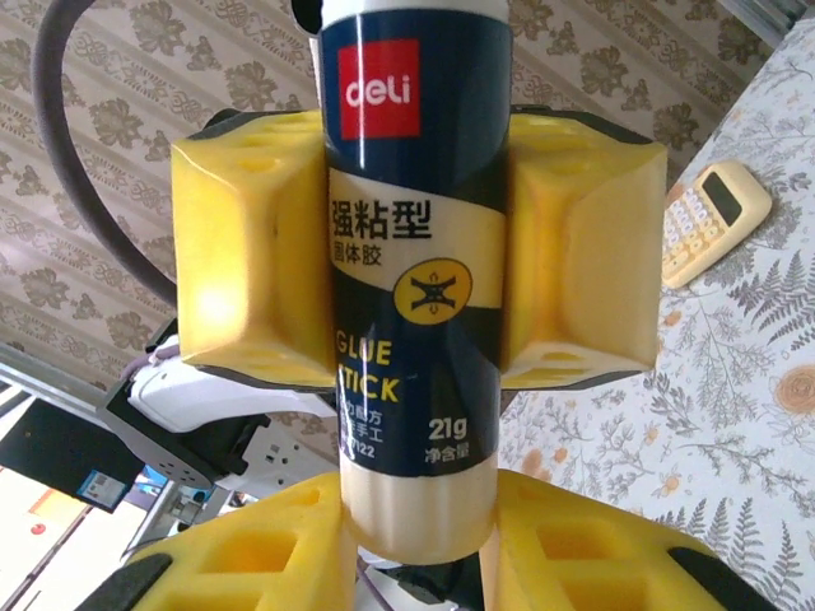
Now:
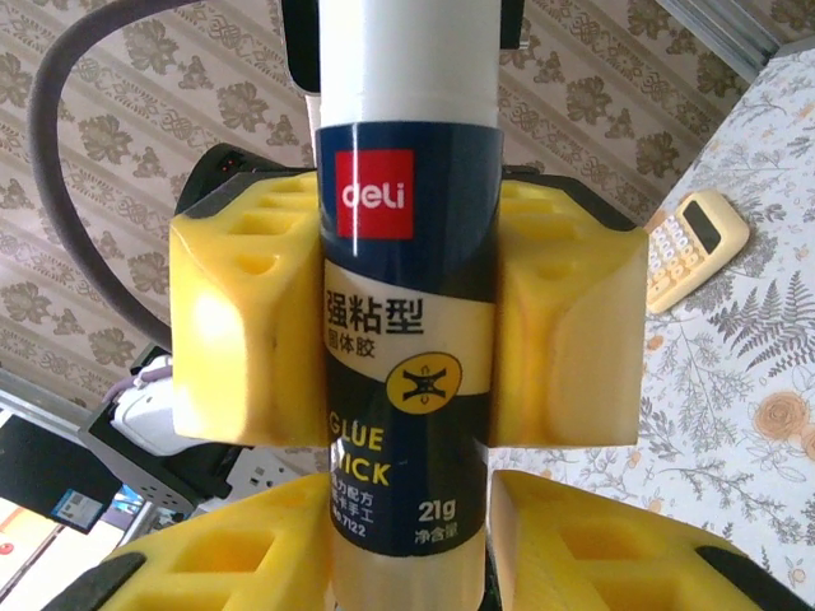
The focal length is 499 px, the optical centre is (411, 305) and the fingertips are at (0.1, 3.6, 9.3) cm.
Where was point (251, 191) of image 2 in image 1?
[255, 122]
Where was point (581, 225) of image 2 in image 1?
[594, 141]
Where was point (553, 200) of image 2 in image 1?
[564, 125]
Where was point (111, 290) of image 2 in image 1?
[124, 252]
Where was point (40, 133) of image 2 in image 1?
[43, 88]
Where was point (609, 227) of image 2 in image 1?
[623, 141]
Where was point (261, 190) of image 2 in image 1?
[265, 122]
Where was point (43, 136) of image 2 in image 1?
[47, 91]
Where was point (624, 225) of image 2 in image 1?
[639, 140]
